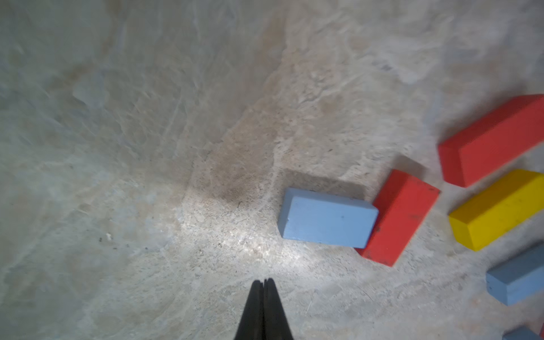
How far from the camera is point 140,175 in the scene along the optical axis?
0.362 feet

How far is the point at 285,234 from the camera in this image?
0.388 feet

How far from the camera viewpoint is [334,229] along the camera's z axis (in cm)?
12.1

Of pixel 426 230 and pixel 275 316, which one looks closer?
pixel 275 316

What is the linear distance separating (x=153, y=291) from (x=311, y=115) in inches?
6.07

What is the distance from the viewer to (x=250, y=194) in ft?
0.402

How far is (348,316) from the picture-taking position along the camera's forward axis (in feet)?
0.544

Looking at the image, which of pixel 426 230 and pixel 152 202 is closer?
pixel 152 202

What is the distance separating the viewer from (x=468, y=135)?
4.82 inches

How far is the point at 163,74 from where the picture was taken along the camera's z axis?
97mm

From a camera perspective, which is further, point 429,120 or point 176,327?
point 176,327

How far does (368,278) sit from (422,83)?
138 mm

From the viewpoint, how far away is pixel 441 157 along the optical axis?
0.131 meters

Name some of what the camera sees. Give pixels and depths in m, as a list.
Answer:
- red block (400, 218): 0.126 m
- light blue block (326, 218): 0.118 m

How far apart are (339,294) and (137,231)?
6.22 inches

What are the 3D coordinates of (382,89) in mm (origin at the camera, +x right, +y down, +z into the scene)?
(71, -49, 113)

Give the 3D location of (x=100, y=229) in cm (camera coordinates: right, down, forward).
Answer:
(-10.1, 2.9, 11.6)

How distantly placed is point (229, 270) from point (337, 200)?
8.8 centimetres
